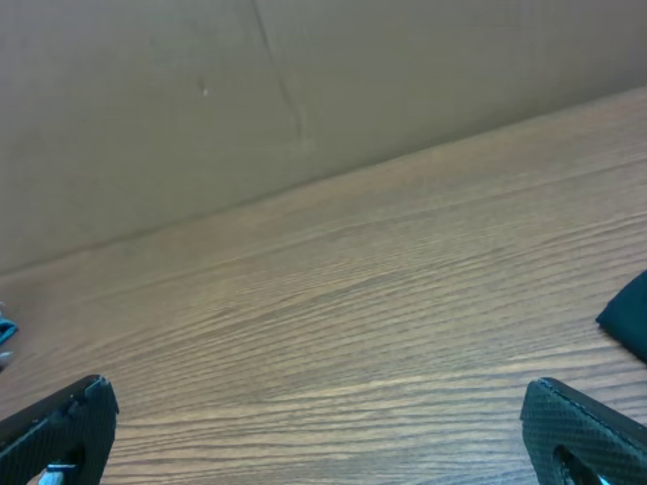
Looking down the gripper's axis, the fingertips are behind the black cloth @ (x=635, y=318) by 15.0 cm.
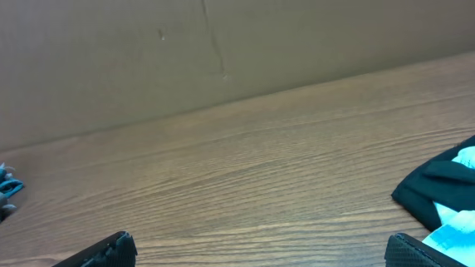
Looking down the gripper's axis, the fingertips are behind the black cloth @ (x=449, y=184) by 16.3 cm.
